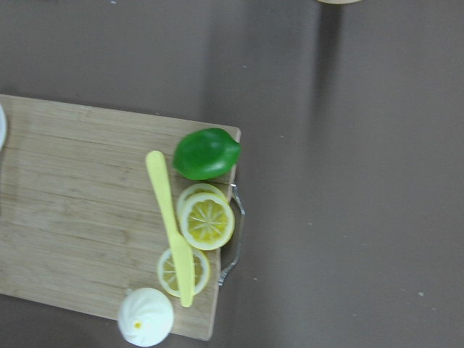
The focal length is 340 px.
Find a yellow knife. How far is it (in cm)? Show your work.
Position in the image: (181, 249)
Edges: (154, 150), (192, 301)
Size in the image = sqrt((192 - 154)^2 + (301 - 150)^2) = 156 px
Actual size: about 17.0 cm
Depth = focal length * actual size / size in the image = 340 * 17.0 / 156 = 37.1 cm
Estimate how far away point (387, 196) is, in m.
0.37
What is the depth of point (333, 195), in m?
0.37
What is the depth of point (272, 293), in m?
0.38
